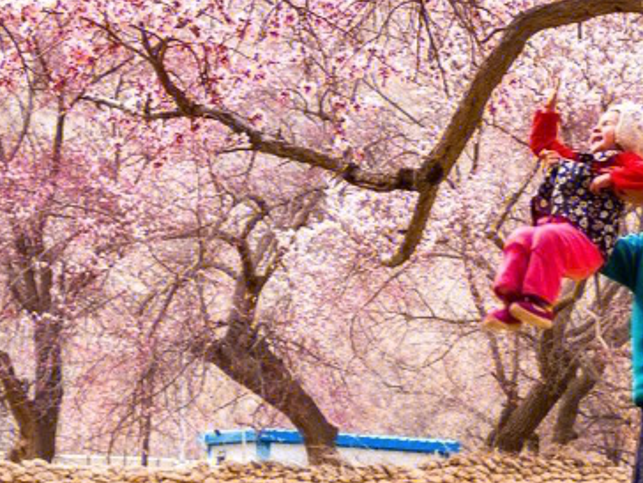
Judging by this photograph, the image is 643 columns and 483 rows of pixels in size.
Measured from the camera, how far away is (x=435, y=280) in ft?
84.8

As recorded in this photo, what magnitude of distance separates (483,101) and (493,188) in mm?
12142

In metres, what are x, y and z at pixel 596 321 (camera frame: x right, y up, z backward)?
(3.18, -0.92, -17.51)

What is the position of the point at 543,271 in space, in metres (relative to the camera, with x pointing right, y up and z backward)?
(0.57, -0.08, -3.89)

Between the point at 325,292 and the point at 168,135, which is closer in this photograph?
the point at 168,135

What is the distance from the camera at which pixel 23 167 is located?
20149 mm

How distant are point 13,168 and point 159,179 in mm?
1905

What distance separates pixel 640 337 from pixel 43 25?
15.7 metres

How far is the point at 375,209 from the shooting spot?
1755 cm

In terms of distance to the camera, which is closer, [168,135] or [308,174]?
[168,135]

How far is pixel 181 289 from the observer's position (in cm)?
1921

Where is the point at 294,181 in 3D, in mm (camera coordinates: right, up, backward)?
(-379, 848, -21653)

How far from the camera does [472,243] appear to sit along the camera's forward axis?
1787 cm

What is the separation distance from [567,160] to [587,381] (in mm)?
15202

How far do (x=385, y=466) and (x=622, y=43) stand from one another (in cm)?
581

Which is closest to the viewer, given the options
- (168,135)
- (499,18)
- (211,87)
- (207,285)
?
(211,87)

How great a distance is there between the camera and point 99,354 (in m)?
21.3

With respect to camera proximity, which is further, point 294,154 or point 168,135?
point 168,135

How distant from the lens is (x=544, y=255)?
12.9 feet

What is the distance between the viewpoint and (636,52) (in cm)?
1781

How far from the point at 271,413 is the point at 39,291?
6.14m

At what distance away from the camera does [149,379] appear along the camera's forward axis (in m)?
18.8

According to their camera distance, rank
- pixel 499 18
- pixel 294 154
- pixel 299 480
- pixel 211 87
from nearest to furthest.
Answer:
pixel 294 154
pixel 211 87
pixel 499 18
pixel 299 480
